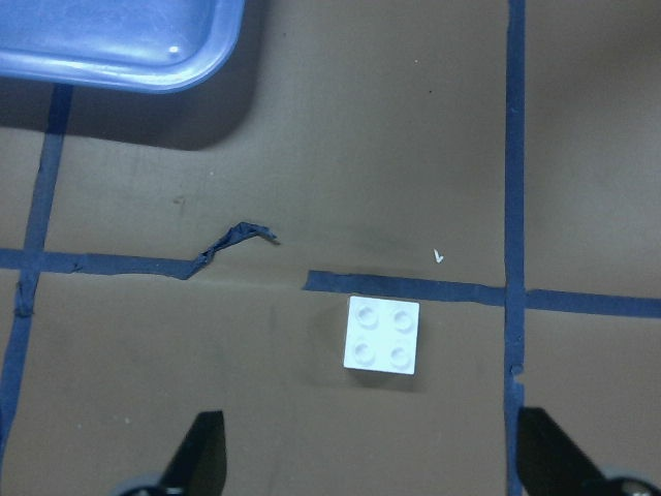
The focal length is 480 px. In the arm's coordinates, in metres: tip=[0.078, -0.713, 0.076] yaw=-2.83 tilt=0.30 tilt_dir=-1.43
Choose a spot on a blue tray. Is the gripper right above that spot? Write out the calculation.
Blue tray: at (138, 45)
Where the gripper would land: (351, 400)
Offset right in the image ~ -0.110 m
Offset up in the image ~ 0.184 m
Image right, in the arm's axes = (cos(yaw), sin(yaw)) = (cos(-2.83), sin(-2.83)) = (-0.952, -0.307)
Image up, in the arm's axes = (-sin(yaw), cos(yaw)) = (0.307, -0.952)
Move = offset right * image right + offset up * image up = -0.110 * (-0.952, -0.307) + 0.184 * (0.307, -0.952) = (0.161, -0.141) m
New position = tip + move = (0.078, -0.713) + (0.161, -0.141) = (0.239, -0.854) m
Length of the move = sqrt(0.161**2 + (-0.141)**2) = 0.214 m
Lined up (within 0.02 m)? 0.214 >= 0.02, so no
